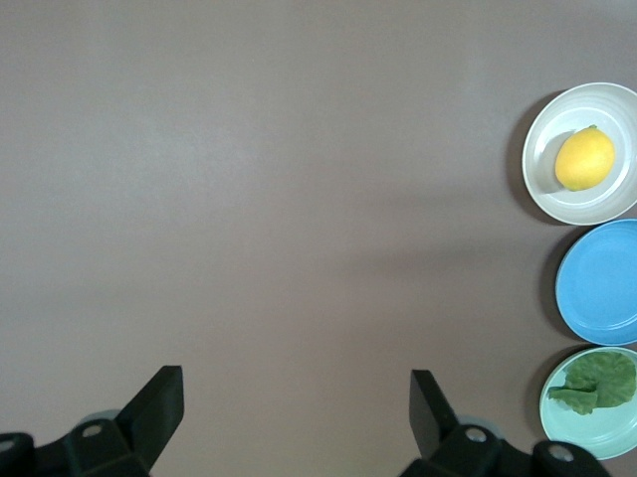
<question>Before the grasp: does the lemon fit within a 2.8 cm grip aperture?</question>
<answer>No.</answer>
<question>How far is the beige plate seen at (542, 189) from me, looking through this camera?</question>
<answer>Approximately 55.7 cm.</answer>
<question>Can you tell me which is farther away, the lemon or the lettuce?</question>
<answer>That's the lettuce.</answer>
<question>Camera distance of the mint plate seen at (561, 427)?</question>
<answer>It's roughly 62.1 cm from the lens.</answer>
